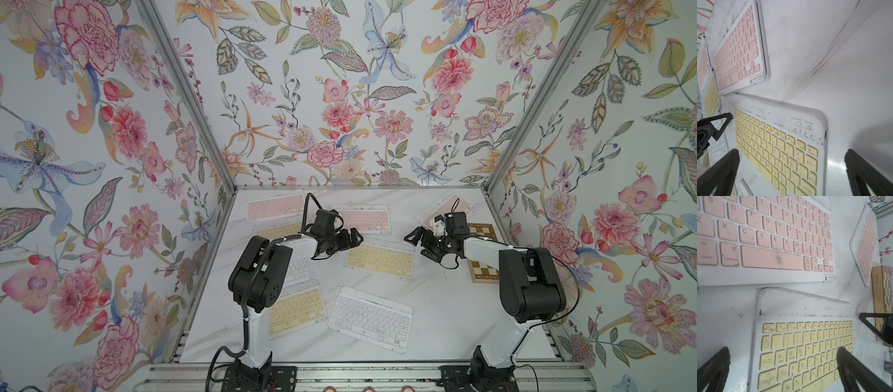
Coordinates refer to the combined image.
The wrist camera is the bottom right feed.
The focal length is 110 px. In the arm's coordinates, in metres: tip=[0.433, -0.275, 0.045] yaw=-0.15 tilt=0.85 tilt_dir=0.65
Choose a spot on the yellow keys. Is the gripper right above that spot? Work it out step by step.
Yellow keys: pixel (806, 345)
Spot straight below the gripper: (767, 344)
Error right in the image ≈ 0.061 m
Error up in the image ≈ -0.014 m
Image right, in the arm's axes = (cos(yaw), sin(yaw)) = (cos(-0.15), sin(-0.15)) = (0.989, -0.149)
Image up, in the arm's axes = (-sin(yaw), cos(yaw)) = (0.149, 0.989)
Move = error right × image right + error up × image up = 0.061 × (0.989, -0.149) + (-0.014) × (0.149, 0.989) = (0.058, -0.023) m
Target = tip + move = (0.433, -0.275) + (0.058, -0.023) = (0.491, -0.298) m
Distance to move = √(0.058² + (-0.023)²) = 0.062 m
Lined up (within 0.02 m)? 0.062 ≥ 0.02, so no
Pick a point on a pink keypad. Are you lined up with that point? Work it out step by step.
Pink keypad: pixel (747, 235)
Spot straight below the gripper: (767, 344)
Error right in the image ≈ -0.030 m
Error up in the image ≈ 0.098 m
Image right, in the arm's axes = (cos(yaw), sin(yaw)) = (cos(-0.15), sin(-0.15)) = (0.989, -0.149)
Image up, in the arm's axes = (-sin(yaw), cos(yaw)) = (0.149, 0.989)
Move = error right × image right + error up × image up = -0.030 × (0.989, -0.149) + 0.098 × (0.149, 0.989) = (-0.015, 0.101) m
Target = tip + move = (0.433, -0.275) + (-0.015, 0.101) = (0.418, -0.174) m
Distance to move = √((-0.015)² + 0.101²) = 0.102 m
Lined up (within 0.02 m)? 0.102 ≥ 0.02, so no
